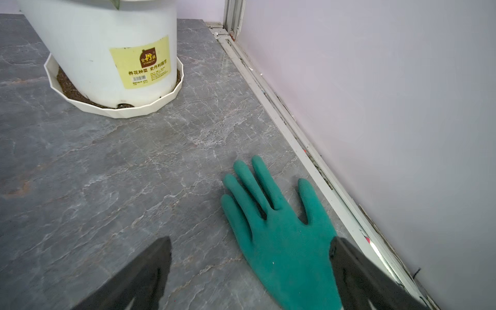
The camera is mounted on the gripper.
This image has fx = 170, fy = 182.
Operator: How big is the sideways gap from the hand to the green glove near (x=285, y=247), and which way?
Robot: 3.8 cm to the right
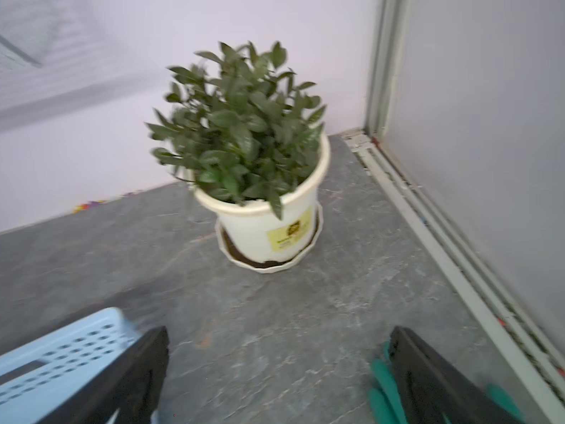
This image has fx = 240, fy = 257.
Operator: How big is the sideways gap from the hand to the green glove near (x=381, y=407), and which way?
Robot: 10.0 cm to the right
